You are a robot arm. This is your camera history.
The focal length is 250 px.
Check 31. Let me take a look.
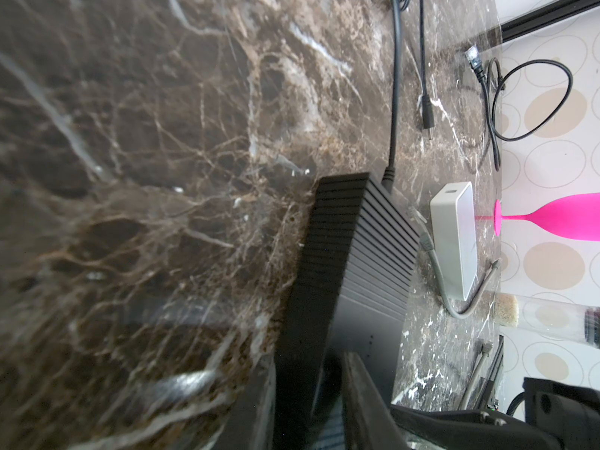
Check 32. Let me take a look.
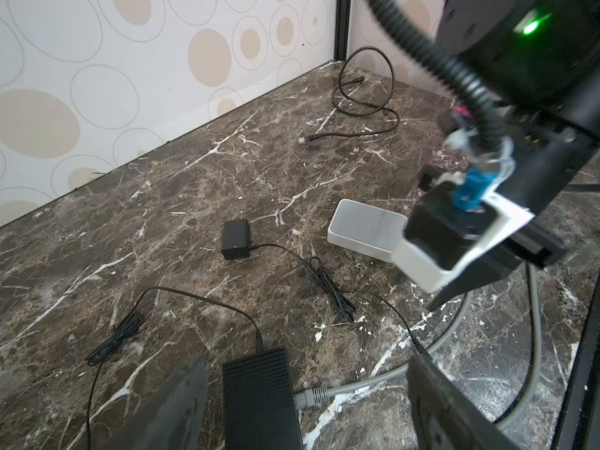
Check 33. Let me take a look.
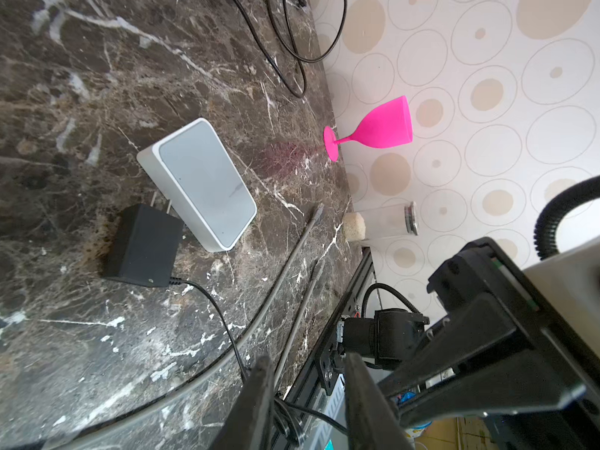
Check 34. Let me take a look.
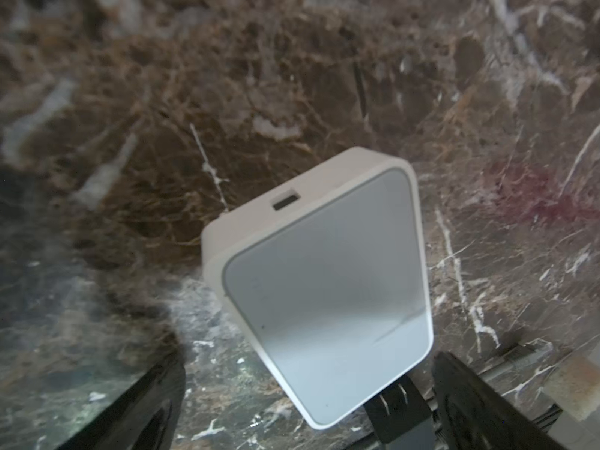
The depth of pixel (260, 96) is 76 mm.
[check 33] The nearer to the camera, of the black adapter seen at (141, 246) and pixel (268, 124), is the black adapter seen at (141, 246).
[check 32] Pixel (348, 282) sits 334 mm from the camera.
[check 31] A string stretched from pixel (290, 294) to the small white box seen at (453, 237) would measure 193 mm.
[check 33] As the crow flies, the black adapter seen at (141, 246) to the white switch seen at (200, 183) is 72 mm.
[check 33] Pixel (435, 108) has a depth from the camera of 574 mm.
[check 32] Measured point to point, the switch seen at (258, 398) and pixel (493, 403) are 234 mm apart.
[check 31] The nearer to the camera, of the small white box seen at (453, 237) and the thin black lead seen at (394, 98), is the thin black lead.
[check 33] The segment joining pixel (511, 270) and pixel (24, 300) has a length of 266 mm.
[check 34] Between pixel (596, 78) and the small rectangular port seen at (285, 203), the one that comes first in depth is the small rectangular port seen at (285, 203).
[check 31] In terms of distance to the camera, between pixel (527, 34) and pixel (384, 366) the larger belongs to pixel (527, 34).
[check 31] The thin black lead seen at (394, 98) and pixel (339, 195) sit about 114 mm from each other.
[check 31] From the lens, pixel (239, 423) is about 64 mm away.
